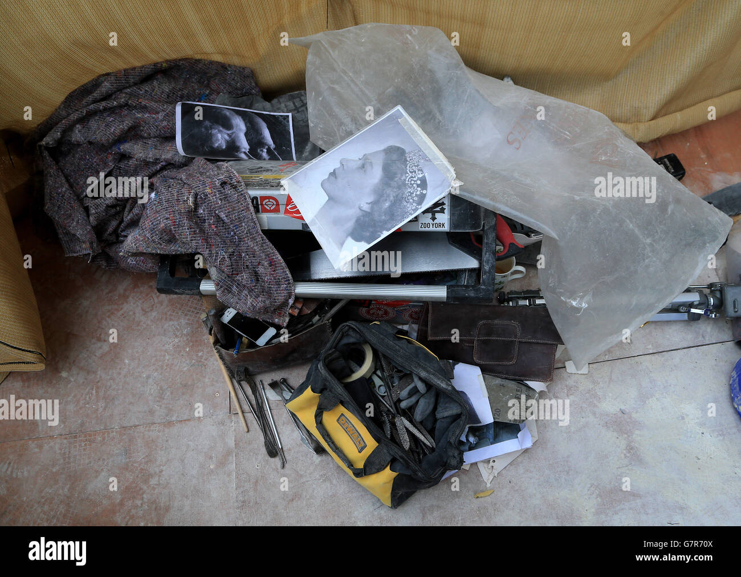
Input: Could you tell me how far apart the black and white photograph at 369,185 and the black and yellow tool bag at 362,418 really are? (Unit: m) Tell me briefly.
Output: 0.46 m or so.
Input: Before I pick it up, is the paint-splattered cloth at 175,184 wider than 0.4 m? (Y/N)
Output: Y.
Input: What's the actual width across the black and white photograph at 369,185? (Unit: m) Tell me briefly.
Output: The black and white photograph at 369,185: about 0.19 m.
Input: Give an estimate of the overall length of the black and white photograph at 369,185. (Unit: m) Tell me briefly.
Output: About 0.27 m, I think.
Input: Does the width of the black and yellow tool bag at 362,418 exceed 0.59 m? (Y/N)
Output: N.
Input: From the image, estimate how long the brown leather pouch at 493,338 really is. (Unit: m) Tell me briefly.
Output: Maybe 0.29 m.
